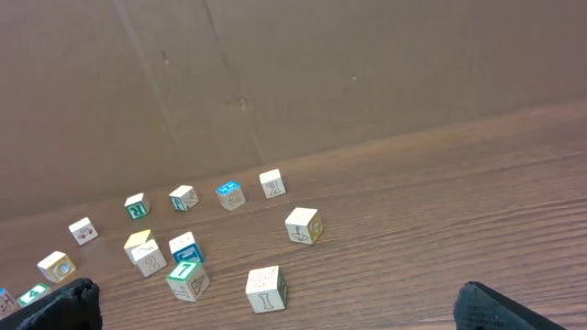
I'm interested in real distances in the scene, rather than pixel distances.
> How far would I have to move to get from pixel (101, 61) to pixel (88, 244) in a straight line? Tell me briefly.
Around 12.3 inches.
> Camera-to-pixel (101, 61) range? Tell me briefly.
Depth: 24.0 inches.
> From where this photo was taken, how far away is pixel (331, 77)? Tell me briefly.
It's about 23.1 inches away.
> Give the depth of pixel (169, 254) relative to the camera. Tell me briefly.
Depth: 18.6 inches.
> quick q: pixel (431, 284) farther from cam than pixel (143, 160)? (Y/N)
N
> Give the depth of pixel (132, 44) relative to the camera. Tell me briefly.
Roughly 23.3 inches from the viewpoint.
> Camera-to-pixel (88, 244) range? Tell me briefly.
I'd say 22.3 inches.
